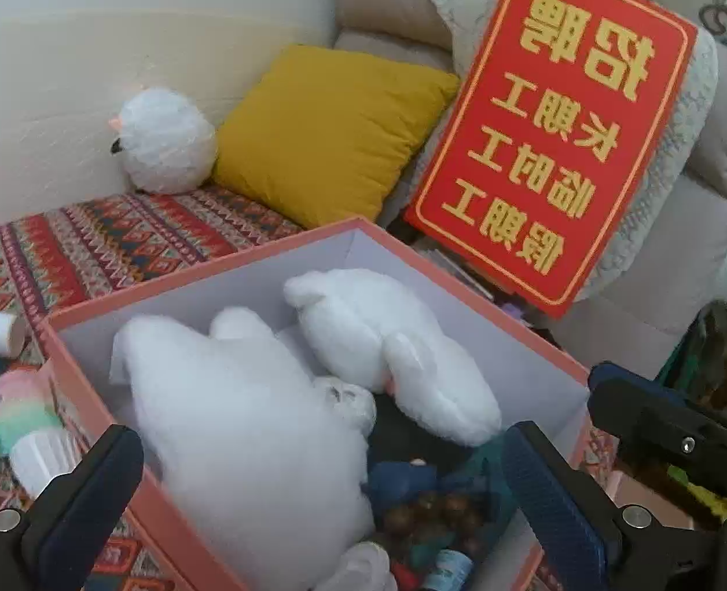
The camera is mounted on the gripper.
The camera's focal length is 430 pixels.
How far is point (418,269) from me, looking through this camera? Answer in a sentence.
Point (418,269) appears at a camera distance of 422 millimeters.

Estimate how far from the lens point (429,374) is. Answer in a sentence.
The image puts point (429,374) at a depth of 312 millimeters.

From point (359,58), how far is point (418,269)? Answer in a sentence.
Point (418,269) lies at a distance from point (359,58) of about 477 millimeters.

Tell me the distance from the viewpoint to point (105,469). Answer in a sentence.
The camera sees point (105,469) at a depth of 70 millimeters.

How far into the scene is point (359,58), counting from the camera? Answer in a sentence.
Point (359,58) sits 686 millimeters from the camera.

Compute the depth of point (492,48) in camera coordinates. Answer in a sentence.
Seen from the camera, point (492,48) lies at a depth of 555 millimeters.

